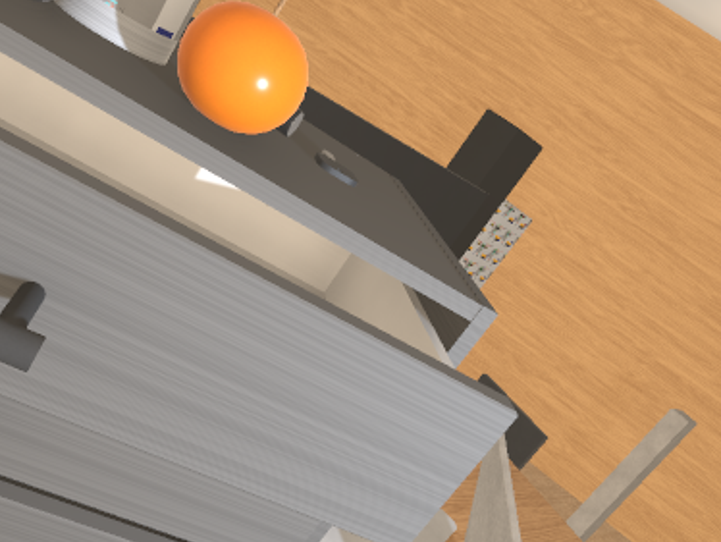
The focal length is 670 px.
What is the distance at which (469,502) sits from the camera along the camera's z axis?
1.019m

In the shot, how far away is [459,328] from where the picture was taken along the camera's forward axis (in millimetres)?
337

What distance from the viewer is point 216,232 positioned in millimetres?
466

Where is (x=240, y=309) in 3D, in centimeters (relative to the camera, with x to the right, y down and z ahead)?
(-4.0, 1.3, 22.2)

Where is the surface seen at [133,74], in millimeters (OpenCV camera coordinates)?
(-103, -90, 306)

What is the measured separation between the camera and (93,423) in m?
0.231

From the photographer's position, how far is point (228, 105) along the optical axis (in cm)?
29.7

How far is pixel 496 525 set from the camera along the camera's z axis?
635mm

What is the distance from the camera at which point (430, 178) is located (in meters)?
1.314

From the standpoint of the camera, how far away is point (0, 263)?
0.668 feet

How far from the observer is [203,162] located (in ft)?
0.918

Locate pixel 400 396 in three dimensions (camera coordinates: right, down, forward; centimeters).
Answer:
(1.5, 4.7, 24.6)
